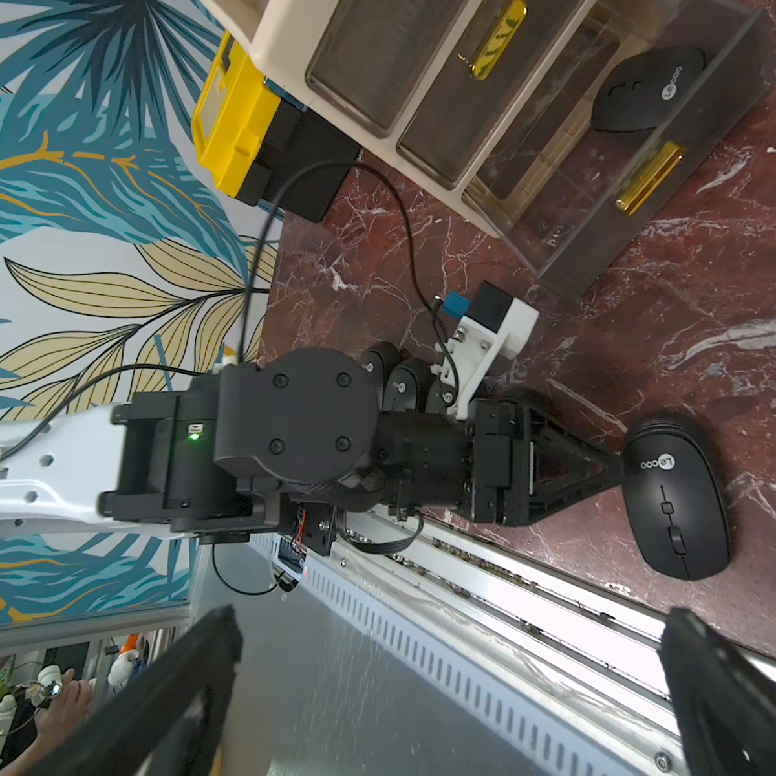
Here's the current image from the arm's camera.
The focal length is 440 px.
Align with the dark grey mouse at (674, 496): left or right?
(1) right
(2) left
(1)
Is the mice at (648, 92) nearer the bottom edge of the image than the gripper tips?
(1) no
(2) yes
(1)
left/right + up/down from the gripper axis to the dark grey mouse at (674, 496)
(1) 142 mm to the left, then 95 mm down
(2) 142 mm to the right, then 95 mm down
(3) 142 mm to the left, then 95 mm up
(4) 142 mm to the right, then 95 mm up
(2)
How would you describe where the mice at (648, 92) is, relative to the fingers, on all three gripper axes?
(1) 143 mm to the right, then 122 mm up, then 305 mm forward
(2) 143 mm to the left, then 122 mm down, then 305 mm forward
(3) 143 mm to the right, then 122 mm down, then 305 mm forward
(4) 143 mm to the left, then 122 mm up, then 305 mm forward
(1)
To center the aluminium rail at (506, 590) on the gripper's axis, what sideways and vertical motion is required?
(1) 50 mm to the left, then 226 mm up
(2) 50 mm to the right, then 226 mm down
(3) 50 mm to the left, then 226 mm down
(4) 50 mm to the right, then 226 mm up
(2)
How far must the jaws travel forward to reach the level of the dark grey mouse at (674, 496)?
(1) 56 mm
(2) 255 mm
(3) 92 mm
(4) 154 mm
(4)
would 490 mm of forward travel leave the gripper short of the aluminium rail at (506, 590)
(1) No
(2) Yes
(1)
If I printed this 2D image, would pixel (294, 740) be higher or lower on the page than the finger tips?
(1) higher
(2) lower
(2)
